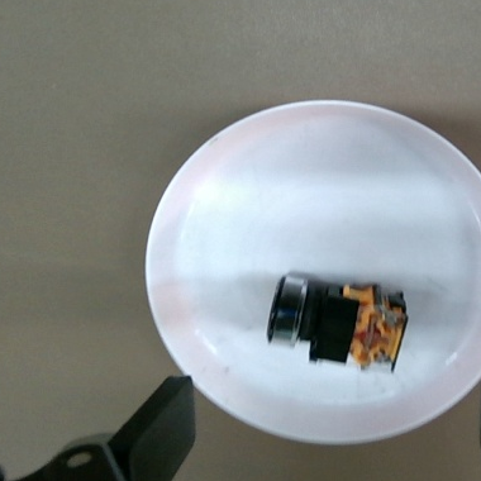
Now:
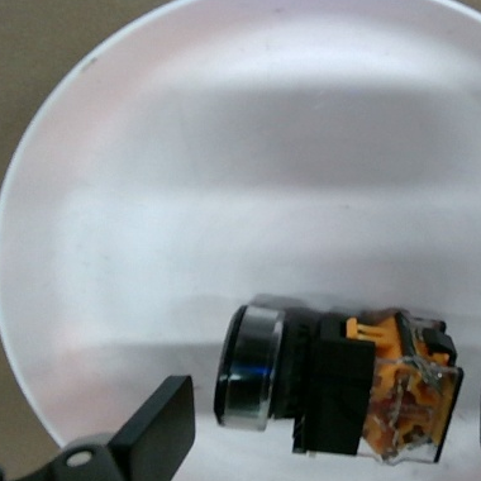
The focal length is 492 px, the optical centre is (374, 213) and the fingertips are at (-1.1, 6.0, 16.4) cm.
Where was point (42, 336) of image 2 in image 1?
[165, 287]
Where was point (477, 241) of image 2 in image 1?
[422, 243]
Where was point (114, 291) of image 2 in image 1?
[206, 264]
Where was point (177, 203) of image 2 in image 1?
[248, 215]
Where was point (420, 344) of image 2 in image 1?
[386, 301]
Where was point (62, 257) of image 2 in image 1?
[179, 244]
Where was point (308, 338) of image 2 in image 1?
[321, 296]
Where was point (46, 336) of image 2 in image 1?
[167, 288]
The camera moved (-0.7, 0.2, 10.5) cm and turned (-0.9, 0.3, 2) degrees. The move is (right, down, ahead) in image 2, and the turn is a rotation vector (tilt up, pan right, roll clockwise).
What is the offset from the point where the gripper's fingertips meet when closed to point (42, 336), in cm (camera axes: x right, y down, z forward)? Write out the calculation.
Match in image 1: (165, 287)
Lens distortion: small
With the camera's turn undone = (165, 287) rotated by (0.9, -0.3, -2) degrees = (165, 287)
Parallax in x = 165 − 42 = 123 px
Pixels from centre = 165 − 374 = -209 px
Depth = (focal length × move right − pixels from centre × move ahead) ÷ parallax = (492 × (-0.7) − (-209) × 10.5) ÷ 123 = (-344.4 − (-2194.5)) ÷ 123 = 1850.1 ÷ 123 = 15.0 cm
Right of the camera ≈ -10.3 cm
Down from the camera ≈ 3.8 cm
Offset = (right, down, depth) − fingertips = (-10.3, 3.8, 15.0) − (-1.1, 6.0, 16.4) = (-9.2, -2.2, -1.4) cm
If I closed now, would that point be between the fingertips? no
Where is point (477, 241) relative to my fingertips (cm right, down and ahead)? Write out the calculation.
Match in image 1: (422, 243)
Lens distortion: small
With the camera's turn undone = (422, 243) rotated by (0.9, -0.3, -2) degrees = (420, 234)
Parallax in x = 420 − 477 = -57 px
Pixels from centre = 420 − 374 = 46 px
Depth = (focal length × move right − pixels from centre × move ahead) ÷ parallax = (492 × (-0.7) − 46 × 10.5) ÷ (-57) = (-344.4 − 483) ÷ (-57) = -827.4 ÷ (-57) = 14.5 cm
Right of the camera = (x − centre x) × depth ÷ focal length = (477 − 374) × 14.5 ÷ 492 = 3.0 cm
Down from the camera = (y − centre y) × depth ÷ focal length = (241 − 213) × 14.5 ÷ 492 = 0.8 cm
Offset = (right, down, depth) − fingertips = (3.0, 0.8, 14.5) − (-1.1, 6.0, 16.4) = (4.1, -5.2, -1.9) cm
If I closed now, would that point be between the fingertips? no
